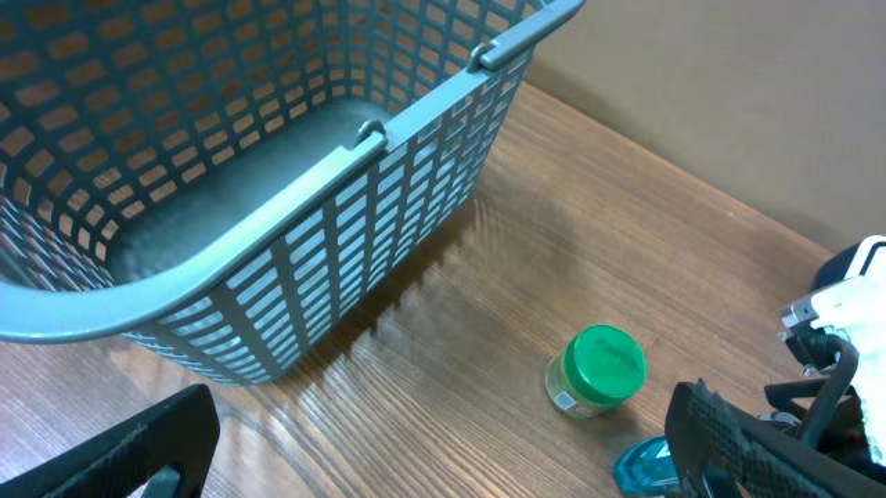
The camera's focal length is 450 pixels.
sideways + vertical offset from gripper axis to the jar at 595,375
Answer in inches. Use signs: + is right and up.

5.0, -7.4

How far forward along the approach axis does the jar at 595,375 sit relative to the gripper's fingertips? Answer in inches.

8.7

